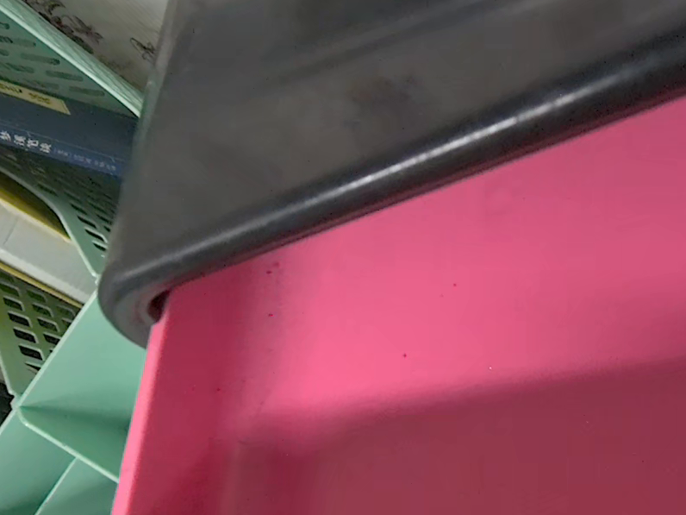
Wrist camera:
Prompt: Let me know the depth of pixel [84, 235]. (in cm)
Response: Maybe 42 centimeters.

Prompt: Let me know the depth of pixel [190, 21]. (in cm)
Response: Maybe 17 centimeters.

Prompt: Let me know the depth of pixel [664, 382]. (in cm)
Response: Maybe 11 centimeters.

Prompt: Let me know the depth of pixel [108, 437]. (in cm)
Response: Maybe 37 centimeters.

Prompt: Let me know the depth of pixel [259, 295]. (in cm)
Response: Maybe 17 centimeters.

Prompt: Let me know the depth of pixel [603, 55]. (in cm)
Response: Maybe 9 centimeters.

